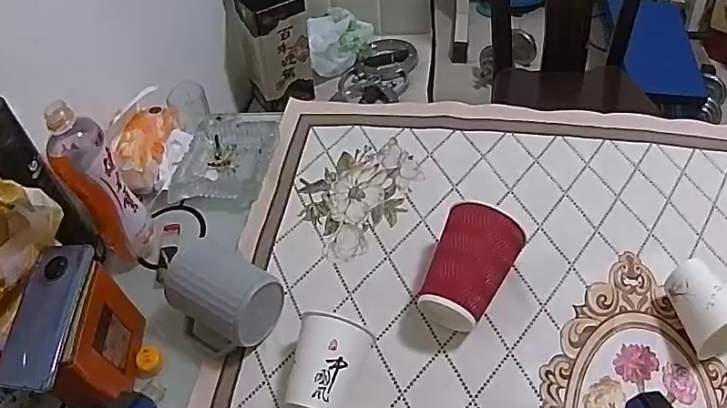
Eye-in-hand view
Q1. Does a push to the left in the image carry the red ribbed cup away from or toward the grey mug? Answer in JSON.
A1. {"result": "toward"}

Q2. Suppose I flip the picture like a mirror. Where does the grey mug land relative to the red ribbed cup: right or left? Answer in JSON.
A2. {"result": "right"}

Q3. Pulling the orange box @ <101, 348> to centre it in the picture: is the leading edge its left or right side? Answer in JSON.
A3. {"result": "right"}

